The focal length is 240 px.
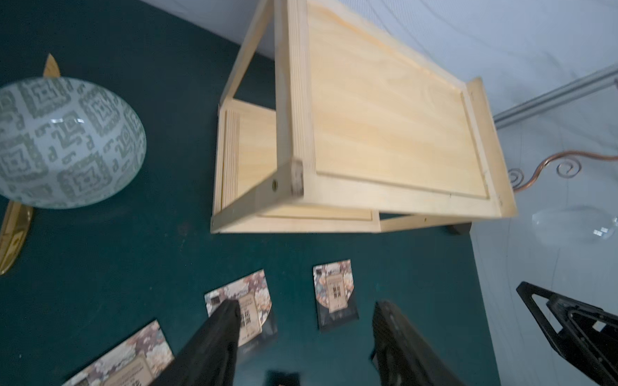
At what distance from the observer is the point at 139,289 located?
260mm

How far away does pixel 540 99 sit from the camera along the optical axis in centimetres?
56.3

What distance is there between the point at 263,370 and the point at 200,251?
163mm

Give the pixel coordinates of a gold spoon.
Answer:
(10, 240)

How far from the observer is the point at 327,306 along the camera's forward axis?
14.78 inches

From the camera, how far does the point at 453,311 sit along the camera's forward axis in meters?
0.539

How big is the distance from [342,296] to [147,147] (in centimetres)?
34.9

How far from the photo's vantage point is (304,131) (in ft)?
0.489

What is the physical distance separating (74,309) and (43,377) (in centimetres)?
5.1

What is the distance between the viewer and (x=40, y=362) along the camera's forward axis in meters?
0.215

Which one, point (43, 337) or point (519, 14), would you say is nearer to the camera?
point (43, 337)

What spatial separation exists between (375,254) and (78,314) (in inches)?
16.24

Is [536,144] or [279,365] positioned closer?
[279,365]

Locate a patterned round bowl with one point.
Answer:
(56,142)

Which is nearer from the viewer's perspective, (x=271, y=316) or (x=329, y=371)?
(x=271, y=316)

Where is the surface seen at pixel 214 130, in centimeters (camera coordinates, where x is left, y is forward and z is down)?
(13.8, 33.9, -8.6)

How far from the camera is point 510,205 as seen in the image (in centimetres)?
28.1

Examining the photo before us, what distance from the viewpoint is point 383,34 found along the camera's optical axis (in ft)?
0.743

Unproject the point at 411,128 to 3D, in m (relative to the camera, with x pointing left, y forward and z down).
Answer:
(-0.098, 0.224, -0.058)
